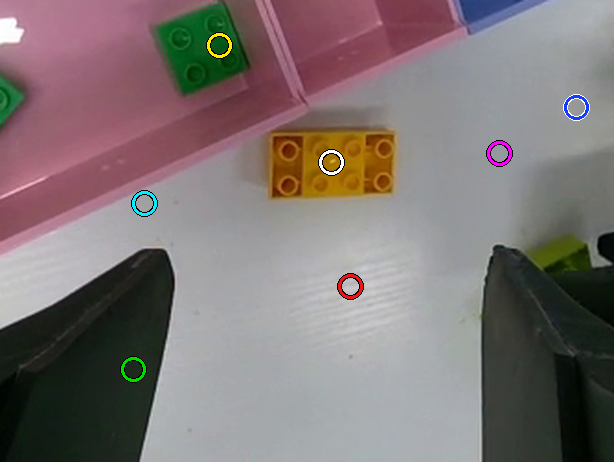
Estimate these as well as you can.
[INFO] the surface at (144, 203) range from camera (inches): 13.3
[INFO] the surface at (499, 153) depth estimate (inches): 15.4
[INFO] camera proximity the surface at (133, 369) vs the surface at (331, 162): surface at (133, 369)
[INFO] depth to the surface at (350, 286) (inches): 15.0
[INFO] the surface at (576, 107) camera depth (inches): 15.7
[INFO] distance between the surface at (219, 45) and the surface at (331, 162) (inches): 3.0
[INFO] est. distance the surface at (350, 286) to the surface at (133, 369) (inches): 10.2
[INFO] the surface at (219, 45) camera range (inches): 12.1
